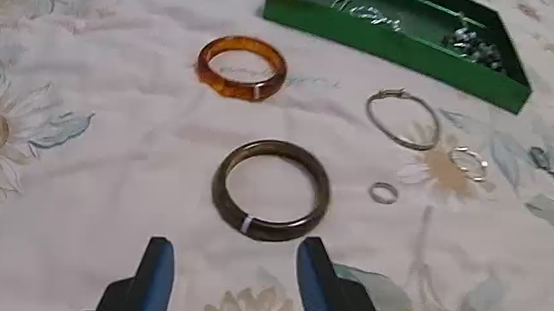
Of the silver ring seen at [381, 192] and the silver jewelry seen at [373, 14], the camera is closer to the silver ring.
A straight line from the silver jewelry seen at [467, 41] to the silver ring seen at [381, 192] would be 30.1 centimeters long.
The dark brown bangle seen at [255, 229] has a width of 7.7 centimeters.
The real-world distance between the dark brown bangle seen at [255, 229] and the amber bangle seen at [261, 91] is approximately 12.5 centimeters.
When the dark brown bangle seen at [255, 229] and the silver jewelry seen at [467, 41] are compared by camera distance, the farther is the silver jewelry.
